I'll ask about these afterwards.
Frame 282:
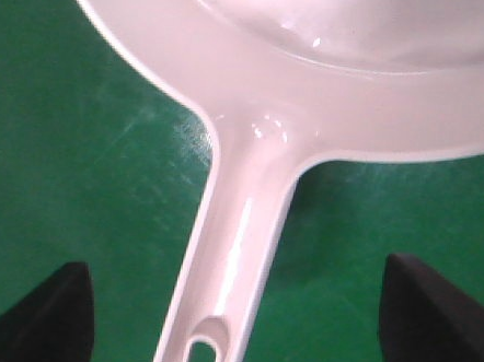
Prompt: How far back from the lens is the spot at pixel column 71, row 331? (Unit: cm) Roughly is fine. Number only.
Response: 11

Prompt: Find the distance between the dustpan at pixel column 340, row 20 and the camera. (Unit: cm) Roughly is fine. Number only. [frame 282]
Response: 22

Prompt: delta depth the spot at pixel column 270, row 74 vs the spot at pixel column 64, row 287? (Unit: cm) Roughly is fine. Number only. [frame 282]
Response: 10

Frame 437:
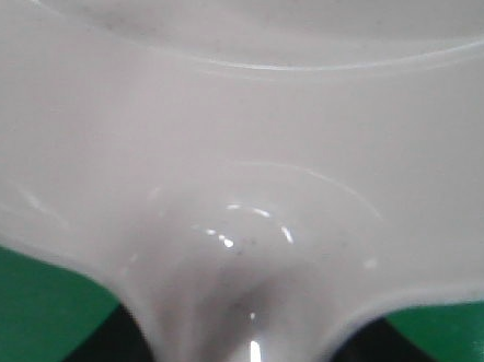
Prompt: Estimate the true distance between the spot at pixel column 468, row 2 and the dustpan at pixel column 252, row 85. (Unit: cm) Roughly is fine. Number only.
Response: 4

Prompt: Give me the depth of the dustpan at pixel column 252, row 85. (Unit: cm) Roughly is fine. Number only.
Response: 11

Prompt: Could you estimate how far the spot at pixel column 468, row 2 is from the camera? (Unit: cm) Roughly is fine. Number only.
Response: 10

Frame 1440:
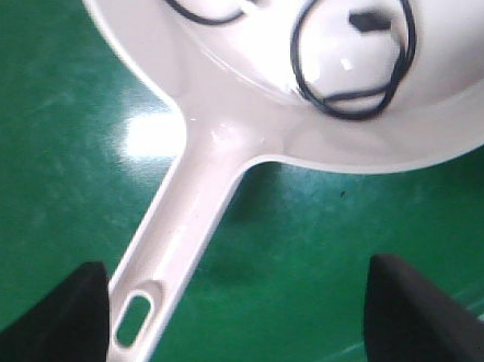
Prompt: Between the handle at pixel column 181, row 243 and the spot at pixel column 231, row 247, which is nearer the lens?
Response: handle at pixel column 181, row 243

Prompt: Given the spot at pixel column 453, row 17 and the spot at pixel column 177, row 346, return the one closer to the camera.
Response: spot at pixel column 453, row 17

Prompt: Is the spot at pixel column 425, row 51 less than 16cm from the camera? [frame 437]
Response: Yes

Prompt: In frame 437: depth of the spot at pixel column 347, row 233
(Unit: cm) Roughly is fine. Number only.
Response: 10

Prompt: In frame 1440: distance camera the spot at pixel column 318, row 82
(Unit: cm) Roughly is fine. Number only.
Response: 27

